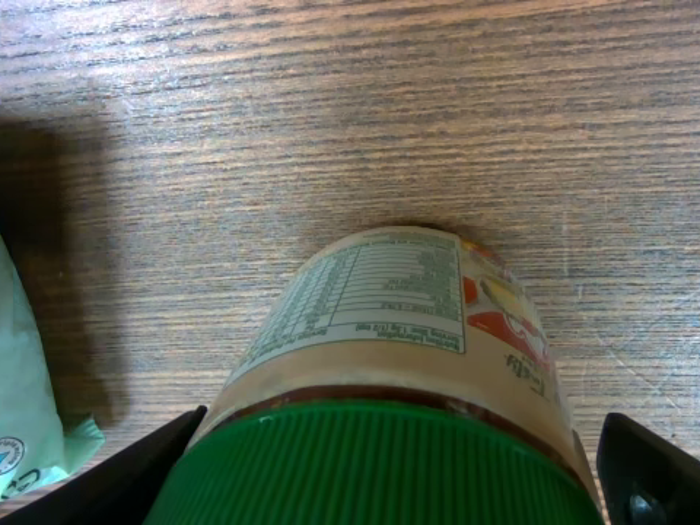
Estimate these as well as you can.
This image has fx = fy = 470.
- the green glove pack relative offset (hand frame): Left: 10 centimetres / down: 2 centimetres / forward: 2 centimetres.
